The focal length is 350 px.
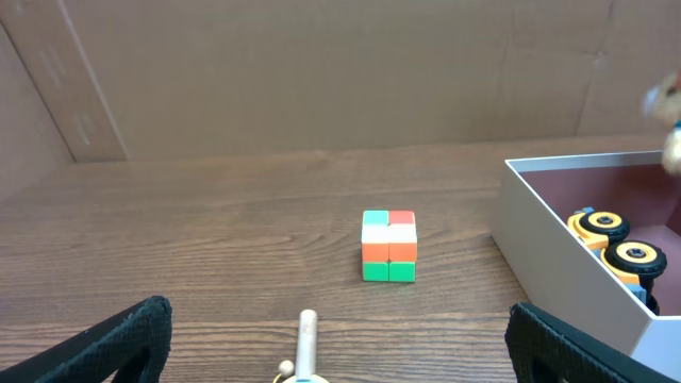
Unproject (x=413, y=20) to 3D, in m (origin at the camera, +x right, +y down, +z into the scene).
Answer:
(0.103, -0.250, 0.501)

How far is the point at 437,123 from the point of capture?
0.581 meters

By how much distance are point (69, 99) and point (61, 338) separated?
0.447 meters

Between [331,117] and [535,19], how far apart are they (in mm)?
335

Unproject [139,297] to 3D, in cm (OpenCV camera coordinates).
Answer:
(-19.8, 10.3, 33.5)

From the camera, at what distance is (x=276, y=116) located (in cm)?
57.8

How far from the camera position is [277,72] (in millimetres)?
541

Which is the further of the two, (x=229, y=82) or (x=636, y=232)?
(x=229, y=82)

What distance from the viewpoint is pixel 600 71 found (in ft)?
1.753

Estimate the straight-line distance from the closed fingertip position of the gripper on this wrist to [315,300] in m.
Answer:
0.231

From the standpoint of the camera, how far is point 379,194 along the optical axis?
470 mm

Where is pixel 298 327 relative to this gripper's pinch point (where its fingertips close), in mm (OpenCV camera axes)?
(-34, 73, 177)

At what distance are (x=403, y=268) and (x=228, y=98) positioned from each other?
41.1cm

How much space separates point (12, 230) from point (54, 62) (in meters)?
0.270

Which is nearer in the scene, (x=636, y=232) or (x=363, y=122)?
(x=636, y=232)

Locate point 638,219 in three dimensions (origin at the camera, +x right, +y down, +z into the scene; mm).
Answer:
(320, 29, 369)

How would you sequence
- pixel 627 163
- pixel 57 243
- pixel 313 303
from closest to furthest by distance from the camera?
pixel 313 303 < pixel 627 163 < pixel 57 243

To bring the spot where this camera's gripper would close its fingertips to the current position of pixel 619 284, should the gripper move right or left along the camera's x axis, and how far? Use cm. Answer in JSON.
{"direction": "right", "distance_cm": 15.9}

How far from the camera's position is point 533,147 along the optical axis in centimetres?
56.1

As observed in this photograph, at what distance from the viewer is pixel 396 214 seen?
0.337m

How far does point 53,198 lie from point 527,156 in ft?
2.425

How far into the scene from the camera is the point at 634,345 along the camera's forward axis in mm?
186

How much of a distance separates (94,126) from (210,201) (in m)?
0.299

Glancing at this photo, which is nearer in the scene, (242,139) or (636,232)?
(636,232)

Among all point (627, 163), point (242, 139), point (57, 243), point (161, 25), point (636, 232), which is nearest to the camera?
point (627, 163)

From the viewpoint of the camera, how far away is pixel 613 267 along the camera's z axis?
25.1 cm

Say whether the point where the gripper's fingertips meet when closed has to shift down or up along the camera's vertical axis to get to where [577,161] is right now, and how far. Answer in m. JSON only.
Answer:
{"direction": "up", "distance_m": 0.064}
